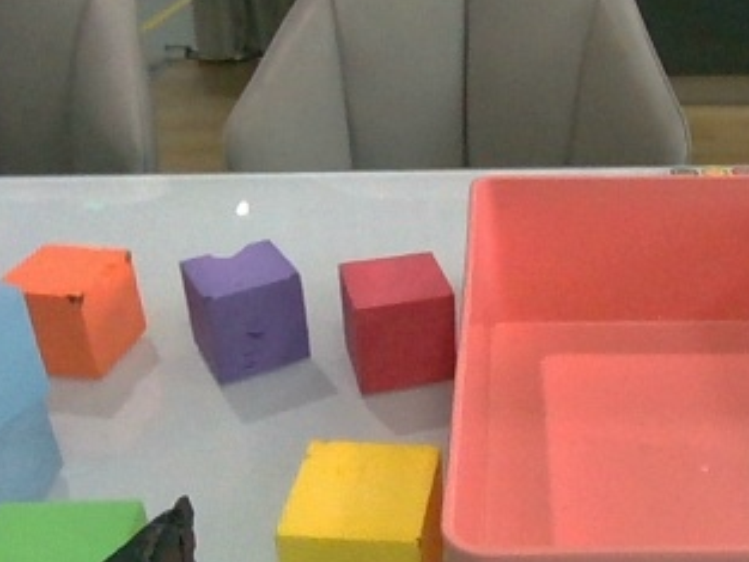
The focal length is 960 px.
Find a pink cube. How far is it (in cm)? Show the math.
Location: (400, 297)
Edges: (392, 258), (408, 387)
Size in the image = √((408 - 392)² + (387 - 258)²) = 130 px
Real size ≈ 7.9 cm
Distance from the camera = focal length × real size / size in the image = 960 × 7.9 / 130 = 58.3 cm
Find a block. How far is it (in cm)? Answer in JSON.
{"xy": [357, 536], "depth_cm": 38.1}
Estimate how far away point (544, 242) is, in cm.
61.4
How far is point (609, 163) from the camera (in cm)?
103.5
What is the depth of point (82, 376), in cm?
59.2
